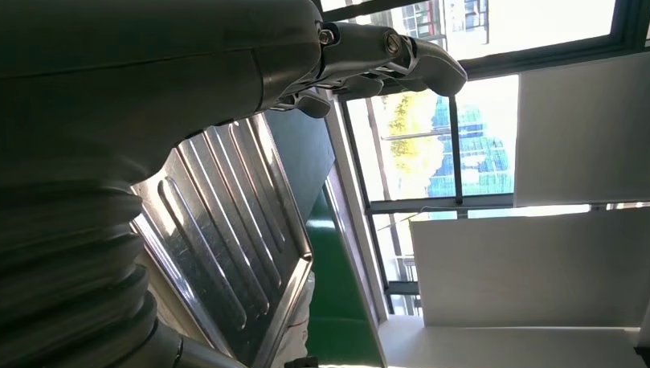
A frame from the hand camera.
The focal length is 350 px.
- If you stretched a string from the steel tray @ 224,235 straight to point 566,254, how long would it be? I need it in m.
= 2.55
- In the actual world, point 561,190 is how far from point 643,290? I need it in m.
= 0.90
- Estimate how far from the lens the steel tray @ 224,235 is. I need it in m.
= 0.37
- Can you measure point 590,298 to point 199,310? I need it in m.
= 2.83
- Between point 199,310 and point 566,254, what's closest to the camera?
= point 199,310
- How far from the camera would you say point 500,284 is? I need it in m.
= 2.49
